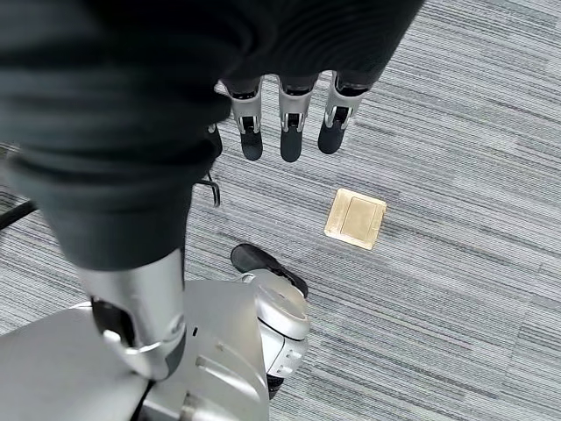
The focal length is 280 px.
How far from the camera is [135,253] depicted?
0.066 m

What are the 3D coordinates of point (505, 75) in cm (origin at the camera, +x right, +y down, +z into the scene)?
(50.3, -30.9, 58.6)

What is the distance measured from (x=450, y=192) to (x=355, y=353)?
390mm

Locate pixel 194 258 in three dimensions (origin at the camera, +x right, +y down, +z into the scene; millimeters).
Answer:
(-157, 77, 597)

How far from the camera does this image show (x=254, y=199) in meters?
0.593

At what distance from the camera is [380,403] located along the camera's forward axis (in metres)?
0.572

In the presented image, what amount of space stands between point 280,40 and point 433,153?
0.632 metres

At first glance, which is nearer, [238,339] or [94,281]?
[94,281]

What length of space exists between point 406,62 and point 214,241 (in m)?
0.563

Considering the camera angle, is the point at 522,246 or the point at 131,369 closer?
the point at 131,369

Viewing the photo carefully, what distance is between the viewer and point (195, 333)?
0.489 feet

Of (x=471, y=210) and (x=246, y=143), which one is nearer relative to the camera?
(x=246, y=143)

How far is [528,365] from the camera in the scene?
555 millimetres

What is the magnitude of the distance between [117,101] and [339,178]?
0.582 metres

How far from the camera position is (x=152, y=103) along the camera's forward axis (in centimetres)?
4.8

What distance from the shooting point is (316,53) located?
70 mm

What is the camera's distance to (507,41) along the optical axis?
0.587 m

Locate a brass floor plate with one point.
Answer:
[355, 218]
